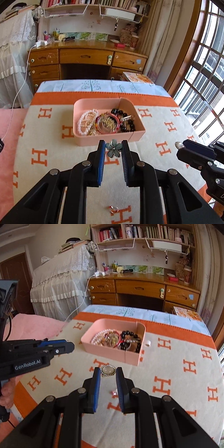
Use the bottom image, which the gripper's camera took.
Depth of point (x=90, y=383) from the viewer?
About 8.9 cm.

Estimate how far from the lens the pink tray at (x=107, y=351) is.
Close to 27.6 cm.

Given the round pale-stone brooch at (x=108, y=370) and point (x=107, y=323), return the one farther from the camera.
Point (x=107, y=323) is further away.

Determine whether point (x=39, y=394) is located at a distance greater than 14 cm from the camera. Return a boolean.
True

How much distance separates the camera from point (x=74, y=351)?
Close to 33.2 cm.

